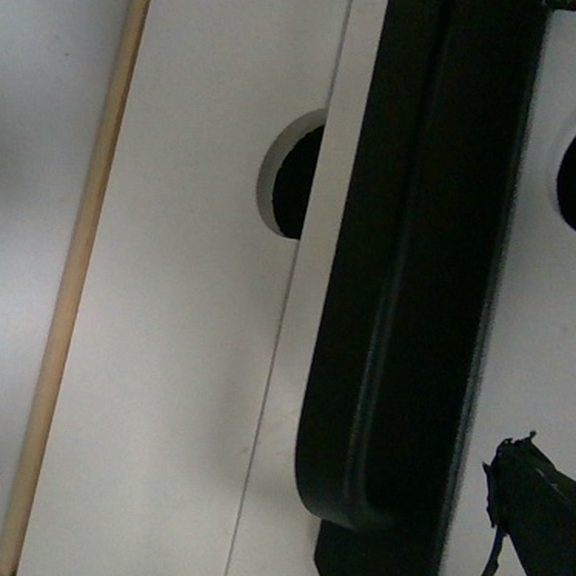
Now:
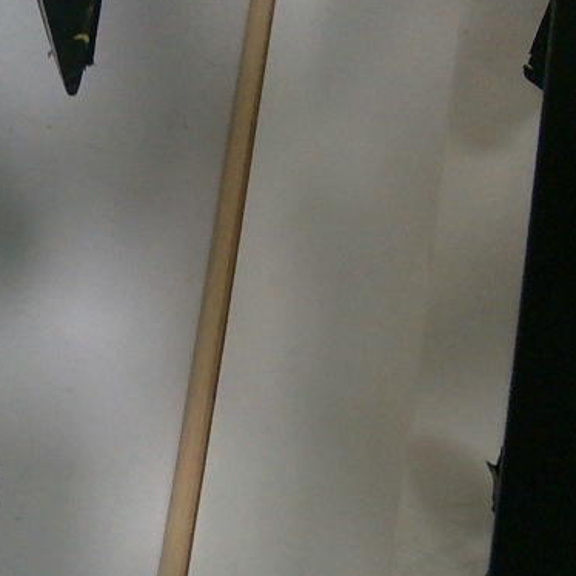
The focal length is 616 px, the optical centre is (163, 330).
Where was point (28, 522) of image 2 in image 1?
out of view
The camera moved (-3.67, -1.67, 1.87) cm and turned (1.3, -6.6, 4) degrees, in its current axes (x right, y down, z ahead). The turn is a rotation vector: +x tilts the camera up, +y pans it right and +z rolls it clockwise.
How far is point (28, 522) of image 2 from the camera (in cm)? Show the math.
Same point in image 1: out of view, so can't triangulate
Depth by eye ~ 21.5 cm
